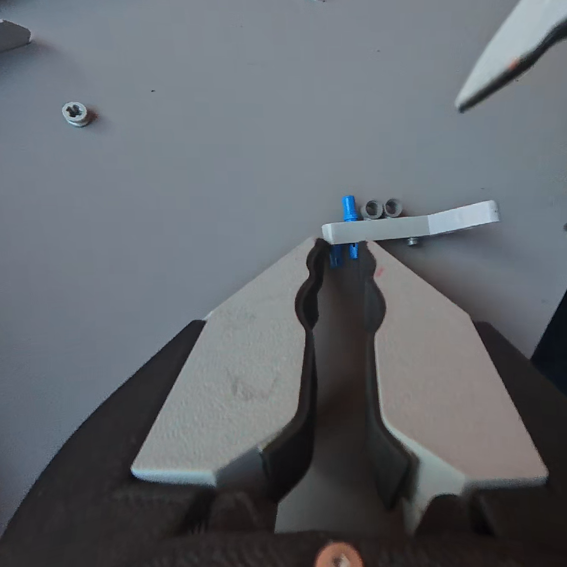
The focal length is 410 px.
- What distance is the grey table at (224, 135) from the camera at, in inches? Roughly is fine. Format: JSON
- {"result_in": 6}
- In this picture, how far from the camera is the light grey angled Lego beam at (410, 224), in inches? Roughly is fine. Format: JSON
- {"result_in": 6}
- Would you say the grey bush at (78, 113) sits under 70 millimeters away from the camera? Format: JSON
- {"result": false}
